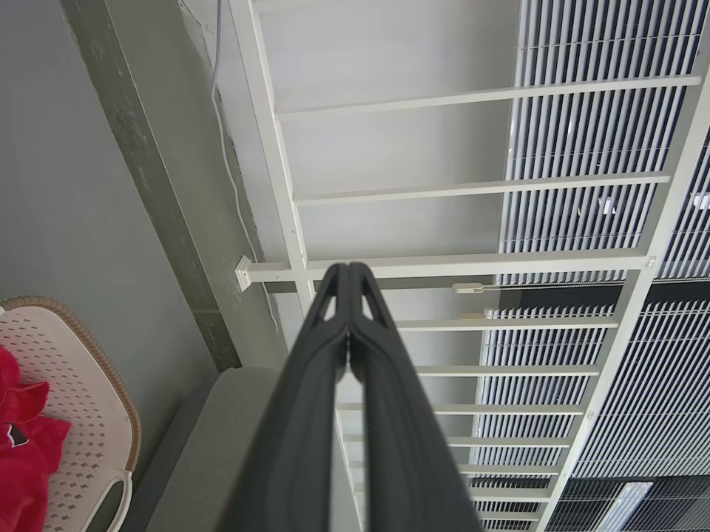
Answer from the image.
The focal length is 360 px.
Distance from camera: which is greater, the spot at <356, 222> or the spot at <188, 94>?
the spot at <356, 222>

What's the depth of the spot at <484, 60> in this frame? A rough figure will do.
833 mm

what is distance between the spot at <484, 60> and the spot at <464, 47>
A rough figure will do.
57 mm

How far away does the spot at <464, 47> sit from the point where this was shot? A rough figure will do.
819 mm

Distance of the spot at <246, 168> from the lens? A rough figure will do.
992 mm

